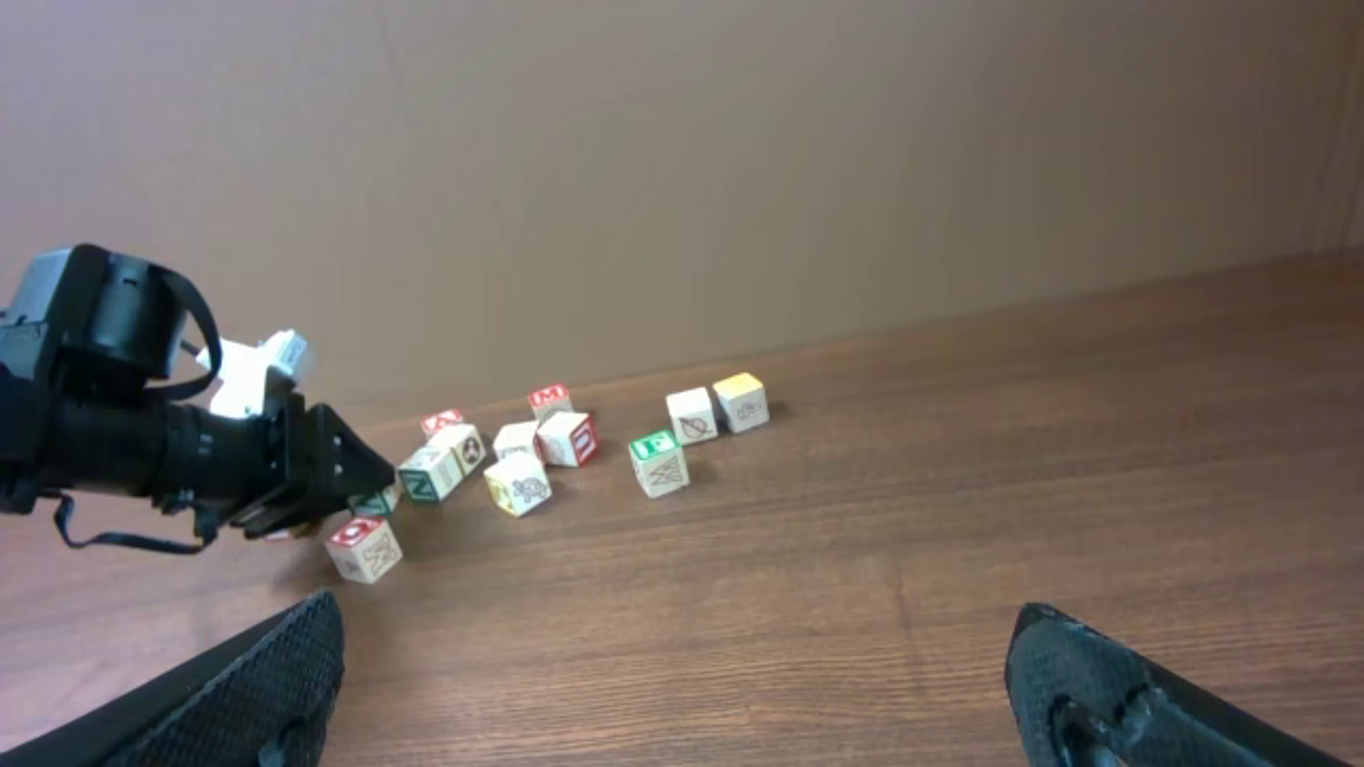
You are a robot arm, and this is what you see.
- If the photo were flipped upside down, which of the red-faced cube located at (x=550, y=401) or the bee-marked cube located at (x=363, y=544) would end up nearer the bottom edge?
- the red-faced cube
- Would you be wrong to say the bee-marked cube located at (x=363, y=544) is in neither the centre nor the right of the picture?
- no
